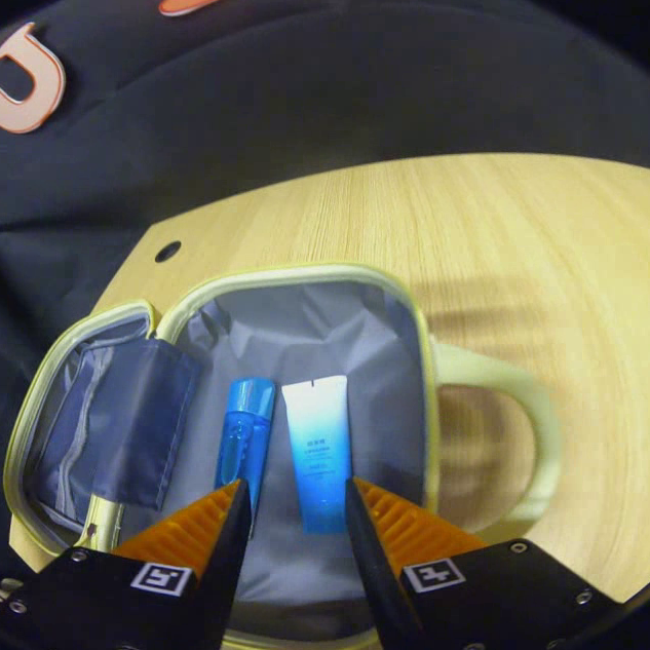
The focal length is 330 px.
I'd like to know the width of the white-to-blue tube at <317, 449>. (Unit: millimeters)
38 mm
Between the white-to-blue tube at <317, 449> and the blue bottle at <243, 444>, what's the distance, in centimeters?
5.2 cm
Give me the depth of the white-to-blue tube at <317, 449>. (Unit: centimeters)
20.0 cm
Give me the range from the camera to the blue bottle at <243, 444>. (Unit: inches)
8.5 in
